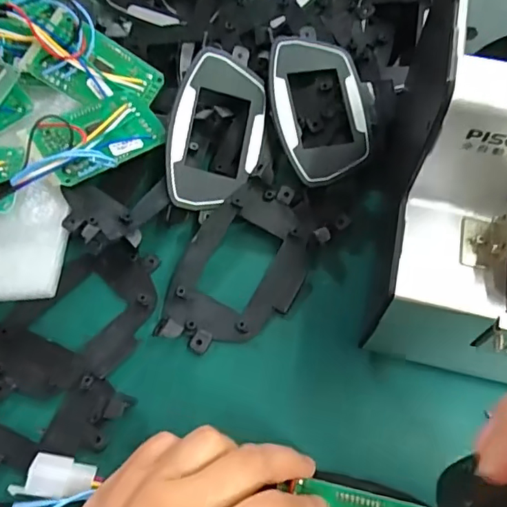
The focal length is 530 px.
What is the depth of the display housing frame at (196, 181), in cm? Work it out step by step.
Edge pixels: (225, 51), (194, 210)
True size ≈ 10.4 cm
Size in the image = √((225 - 194)² + (210 - 51)²) = 162 px
Distance = focal length × true size / size in the image = 530 × 10.4 / 162 = 34.0 cm
